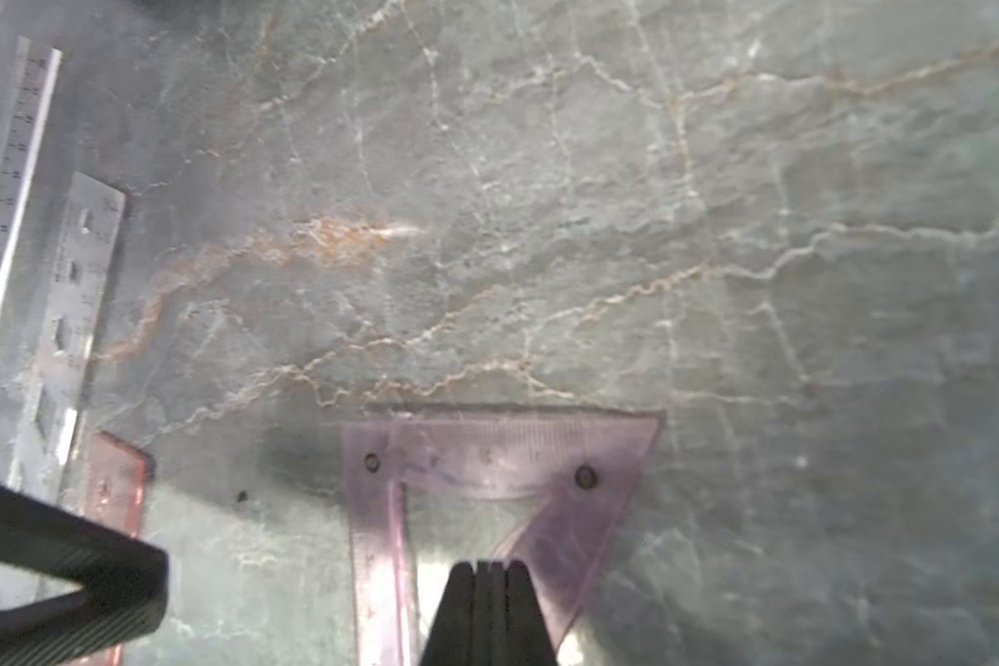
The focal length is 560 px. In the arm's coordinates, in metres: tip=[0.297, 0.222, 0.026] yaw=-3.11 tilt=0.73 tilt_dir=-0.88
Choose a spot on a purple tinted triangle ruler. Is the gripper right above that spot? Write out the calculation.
Purple tinted triangle ruler: pixel (573, 458)
Where the gripper would land: (520, 569)
Gap right in the image ~ 0.011 m
Gap up in the image ~ 0.021 m
Image right, in the arm's axes = (cos(yaw), sin(yaw)) = (cos(-3.11), sin(-3.11)) = (-1.000, -0.032)
Image up, in the arm's axes = (-sin(yaw), cos(yaw)) = (0.032, -1.000)
Move = gap right * image right + gap up * image up = 0.011 * (-1.000, -0.032) + 0.021 * (0.032, -1.000) = (-0.010, -0.021) m
Target = tip + move = (0.297, 0.222) + (-0.010, -0.021) = (0.287, 0.201) m
Length of the move = sqrt((-0.010)**2 + (-0.021)**2) = 0.023 m
Lined up (within 0.02 m)? 0.023 >= 0.02, so no
